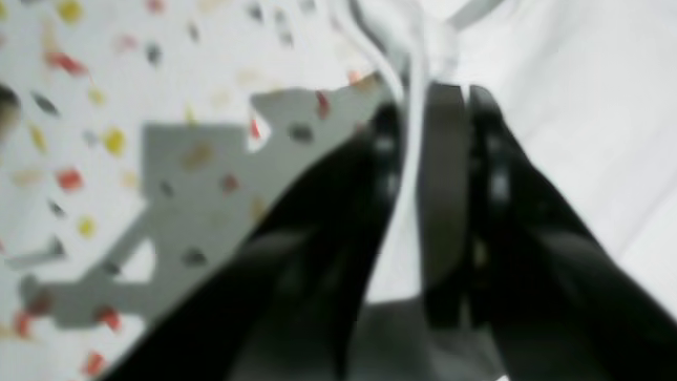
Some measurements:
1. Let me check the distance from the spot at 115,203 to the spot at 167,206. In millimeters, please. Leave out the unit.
24
